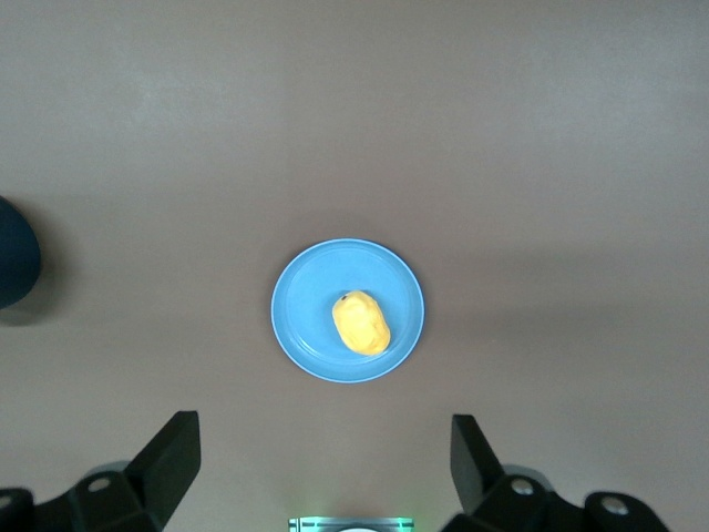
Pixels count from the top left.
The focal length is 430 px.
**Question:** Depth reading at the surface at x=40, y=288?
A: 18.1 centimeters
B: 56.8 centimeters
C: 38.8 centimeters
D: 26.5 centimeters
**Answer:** B: 56.8 centimeters

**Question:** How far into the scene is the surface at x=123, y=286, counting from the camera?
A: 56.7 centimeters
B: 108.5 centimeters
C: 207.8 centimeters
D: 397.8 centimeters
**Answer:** A: 56.7 centimeters

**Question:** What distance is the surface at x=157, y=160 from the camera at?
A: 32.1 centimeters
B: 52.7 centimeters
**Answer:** B: 52.7 centimeters

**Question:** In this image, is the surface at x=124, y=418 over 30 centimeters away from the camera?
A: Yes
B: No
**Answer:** A: Yes

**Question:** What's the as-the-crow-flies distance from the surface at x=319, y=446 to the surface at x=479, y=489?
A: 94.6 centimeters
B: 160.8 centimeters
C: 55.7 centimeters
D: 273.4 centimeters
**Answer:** C: 55.7 centimeters

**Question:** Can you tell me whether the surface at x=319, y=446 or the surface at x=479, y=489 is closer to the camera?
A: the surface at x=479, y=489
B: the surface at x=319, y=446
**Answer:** A: the surface at x=479, y=489

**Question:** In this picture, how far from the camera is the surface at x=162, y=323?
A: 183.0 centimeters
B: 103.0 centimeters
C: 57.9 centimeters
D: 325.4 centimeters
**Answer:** C: 57.9 centimeters

